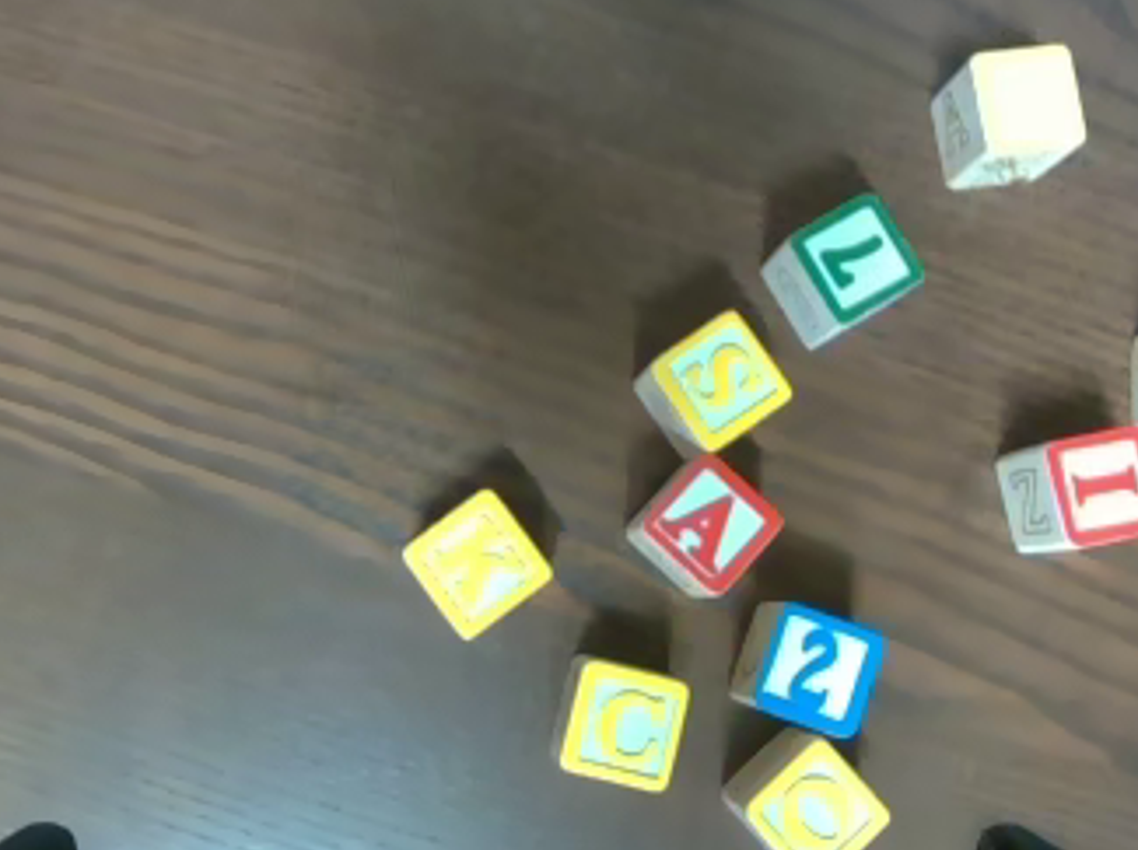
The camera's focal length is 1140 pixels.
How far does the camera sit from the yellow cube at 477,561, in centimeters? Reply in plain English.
In camera coordinates, the yellow cube at 477,561 has a depth of 30.5 cm.
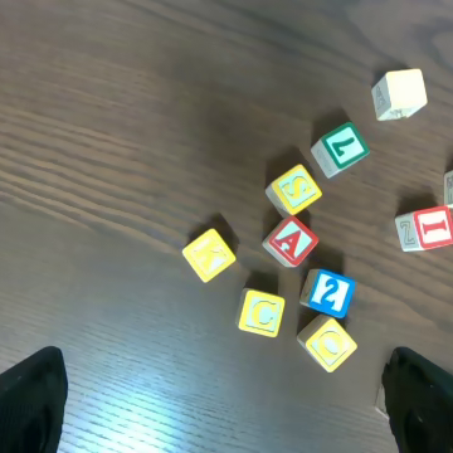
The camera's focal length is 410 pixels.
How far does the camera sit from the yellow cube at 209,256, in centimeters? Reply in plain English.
In camera coordinates, the yellow cube at 209,256 has a depth of 30.6 cm.
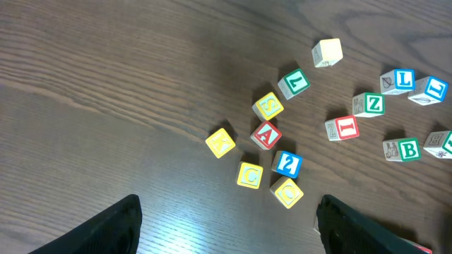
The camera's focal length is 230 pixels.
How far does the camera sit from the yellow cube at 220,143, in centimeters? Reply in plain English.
In camera coordinates, the yellow cube at 220,143 has a depth of 30.5 cm.
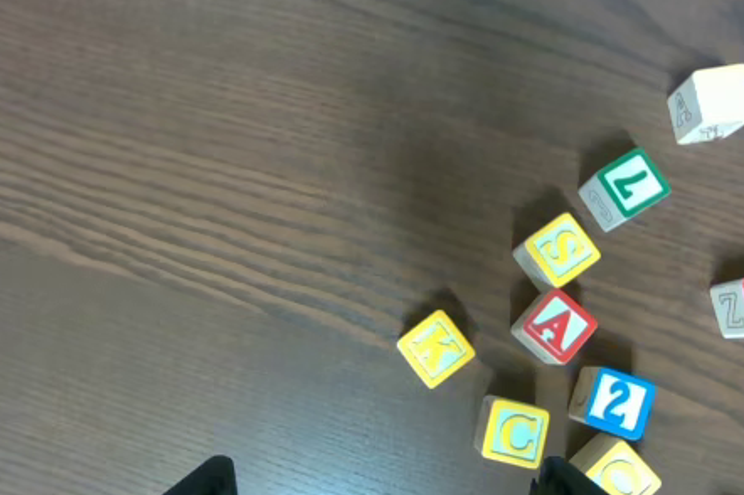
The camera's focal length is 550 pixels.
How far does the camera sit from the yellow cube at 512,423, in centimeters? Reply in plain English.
In camera coordinates, the yellow cube at 512,423 has a depth of 27.5 cm.
